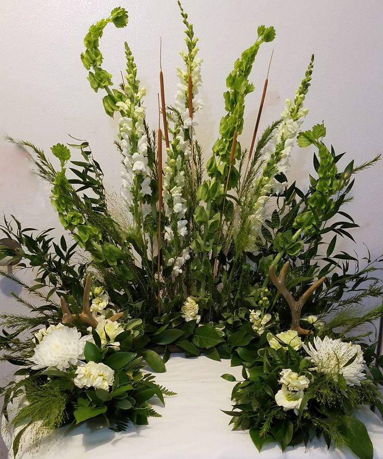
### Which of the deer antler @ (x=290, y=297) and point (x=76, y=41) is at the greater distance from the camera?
point (x=76, y=41)

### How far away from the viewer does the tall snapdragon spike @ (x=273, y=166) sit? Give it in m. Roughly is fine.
1.57 m

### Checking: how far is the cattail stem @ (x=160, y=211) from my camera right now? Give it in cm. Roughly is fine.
157 cm

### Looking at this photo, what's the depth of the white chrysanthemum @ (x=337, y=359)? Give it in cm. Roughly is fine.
134 cm

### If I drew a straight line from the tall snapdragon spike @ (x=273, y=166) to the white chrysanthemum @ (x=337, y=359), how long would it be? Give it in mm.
495 mm

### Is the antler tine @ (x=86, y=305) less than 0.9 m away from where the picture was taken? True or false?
false

